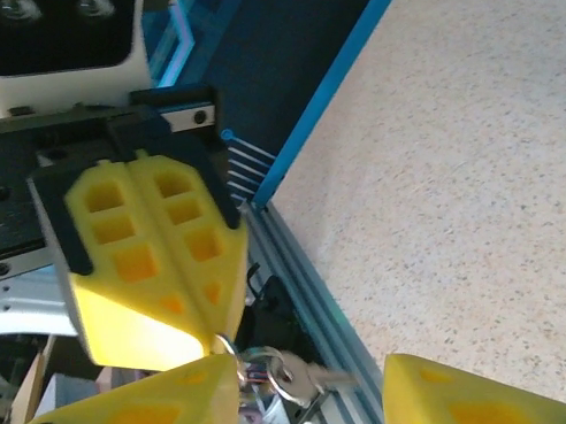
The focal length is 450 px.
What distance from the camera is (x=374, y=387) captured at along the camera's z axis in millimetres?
415

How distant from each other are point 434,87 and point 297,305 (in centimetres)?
30.3

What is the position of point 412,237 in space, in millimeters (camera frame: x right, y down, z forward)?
(128, 25, 442)

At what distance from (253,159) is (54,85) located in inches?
25.14

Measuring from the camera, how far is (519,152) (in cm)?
37.2

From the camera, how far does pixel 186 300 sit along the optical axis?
118 mm

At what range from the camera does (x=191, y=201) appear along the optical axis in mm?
138

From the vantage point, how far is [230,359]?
89mm

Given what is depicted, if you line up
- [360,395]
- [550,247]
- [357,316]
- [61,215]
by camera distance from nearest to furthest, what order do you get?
[61,215], [550,247], [360,395], [357,316]

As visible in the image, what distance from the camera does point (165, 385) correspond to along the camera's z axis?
3.07 inches

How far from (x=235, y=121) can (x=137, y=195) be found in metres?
0.62

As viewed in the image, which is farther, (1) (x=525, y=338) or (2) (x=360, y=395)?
(2) (x=360, y=395)

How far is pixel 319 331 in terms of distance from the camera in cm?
50.7

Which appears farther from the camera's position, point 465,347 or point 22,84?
point 465,347

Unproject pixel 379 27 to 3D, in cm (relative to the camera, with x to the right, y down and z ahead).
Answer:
(13.8, -26.6, 63.7)

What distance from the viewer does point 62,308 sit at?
0.42m

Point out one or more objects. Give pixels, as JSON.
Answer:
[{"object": "keys", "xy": [284, 370]}]

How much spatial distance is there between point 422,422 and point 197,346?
66mm
